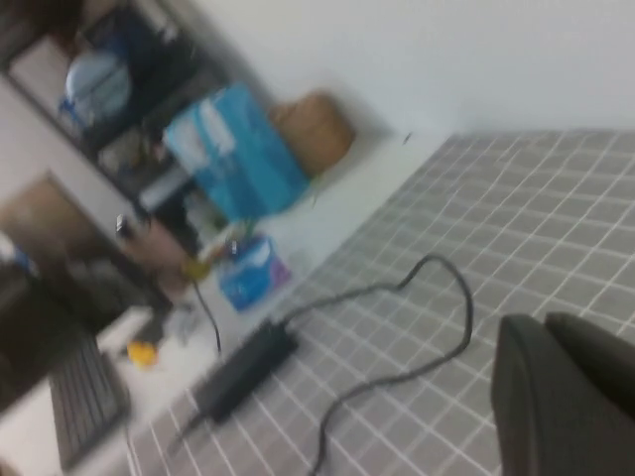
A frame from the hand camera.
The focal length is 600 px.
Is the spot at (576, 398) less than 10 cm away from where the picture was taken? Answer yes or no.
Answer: yes
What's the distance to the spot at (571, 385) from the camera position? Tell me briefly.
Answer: Roughly 8.0 cm from the viewpoint.
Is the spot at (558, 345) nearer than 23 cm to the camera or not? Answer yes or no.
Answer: yes
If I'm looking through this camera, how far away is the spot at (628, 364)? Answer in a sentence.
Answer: It's roughly 8.8 cm from the lens.
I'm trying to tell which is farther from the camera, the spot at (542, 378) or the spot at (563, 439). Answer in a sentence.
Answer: The spot at (542, 378) is farther.
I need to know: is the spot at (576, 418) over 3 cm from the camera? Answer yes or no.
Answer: yes
